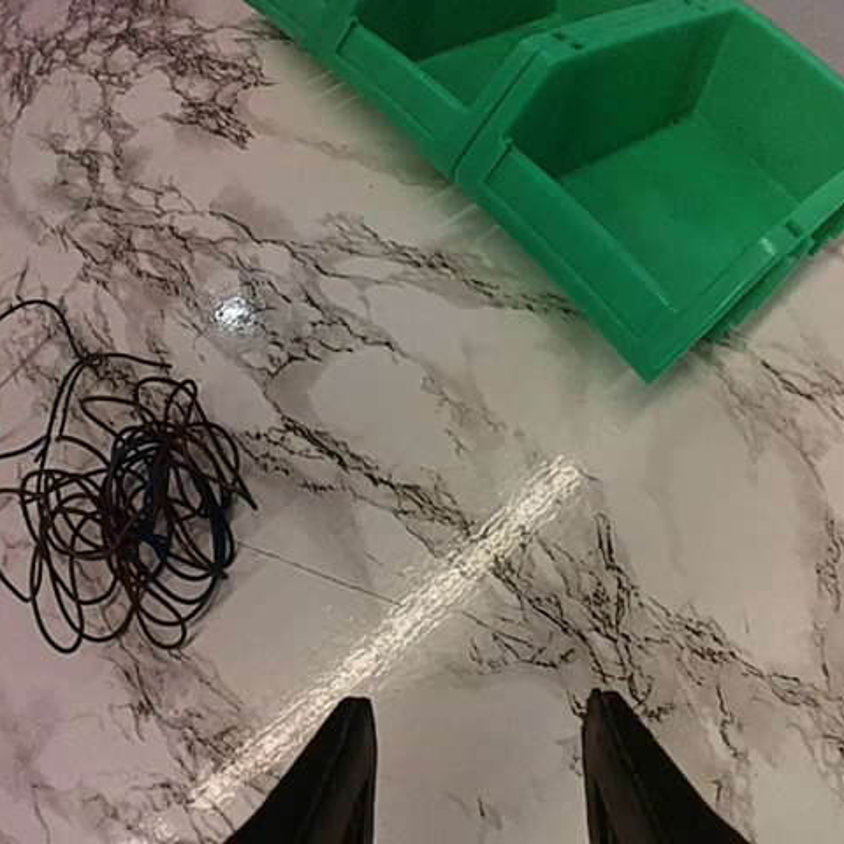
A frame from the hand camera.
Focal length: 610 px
Query: Figure out whether the green three-compartment bin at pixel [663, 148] lies left or right of the hand.
Result: right
Query: If the gripper moves 37 cm in the direction it points, is it still short of the green three-compartment bin, or not?
Result: no
Query: in my own camera frame should I move up or down so I'm pointing straight at the green three-compartment bin
Result: up
